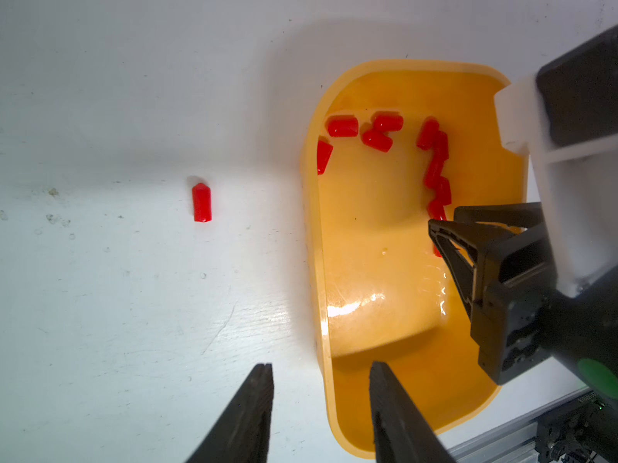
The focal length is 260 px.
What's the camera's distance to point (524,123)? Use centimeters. 10.3 cm.
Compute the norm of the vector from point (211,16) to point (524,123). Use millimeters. 188 mm.
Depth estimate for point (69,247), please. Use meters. 0.171 m.
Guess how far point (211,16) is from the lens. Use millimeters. 169 mm.
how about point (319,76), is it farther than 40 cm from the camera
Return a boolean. False
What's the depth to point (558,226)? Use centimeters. 9.9 cm.
